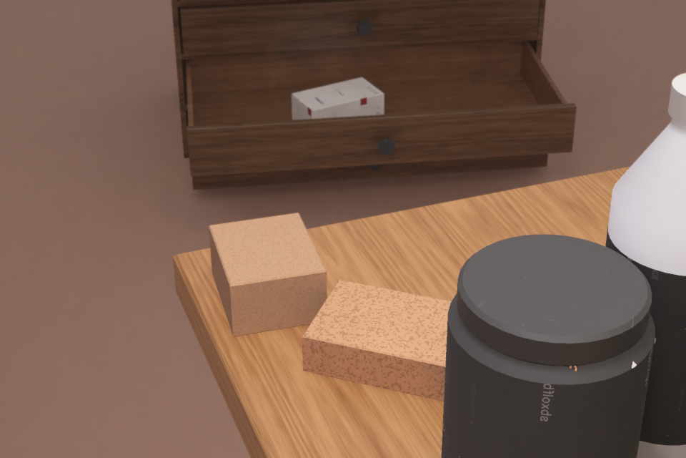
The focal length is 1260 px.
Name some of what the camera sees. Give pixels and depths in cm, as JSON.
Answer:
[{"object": "box", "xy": [267, 273], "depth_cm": 68.7}]

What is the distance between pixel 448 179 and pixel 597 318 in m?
1.73

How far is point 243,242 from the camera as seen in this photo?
0.71 m

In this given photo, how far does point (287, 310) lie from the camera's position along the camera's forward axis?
69.6cm

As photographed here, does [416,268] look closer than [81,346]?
Yes

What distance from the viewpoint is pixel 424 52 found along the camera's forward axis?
230.4cm

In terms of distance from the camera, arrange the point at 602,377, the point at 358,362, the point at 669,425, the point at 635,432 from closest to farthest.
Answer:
the point at 602,377 → the point at 635,432 → the point at 669,425 → the point at 358,362

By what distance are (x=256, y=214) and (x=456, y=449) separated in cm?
159.1

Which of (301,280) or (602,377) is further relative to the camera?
(301,280)

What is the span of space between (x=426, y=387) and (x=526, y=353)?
14.6 cm

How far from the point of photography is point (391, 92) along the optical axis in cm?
228.2

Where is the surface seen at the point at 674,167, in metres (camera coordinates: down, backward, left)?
(-0.026, -0.540, -0.142)

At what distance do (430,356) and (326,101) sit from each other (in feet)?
4.88

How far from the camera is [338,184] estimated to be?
87.23 inches

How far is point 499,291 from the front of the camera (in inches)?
20.79

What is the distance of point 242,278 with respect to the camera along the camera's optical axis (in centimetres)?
68.4

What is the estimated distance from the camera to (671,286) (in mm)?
551

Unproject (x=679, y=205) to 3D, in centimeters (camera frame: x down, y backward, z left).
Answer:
(-1.0, -53.8, -14.4)
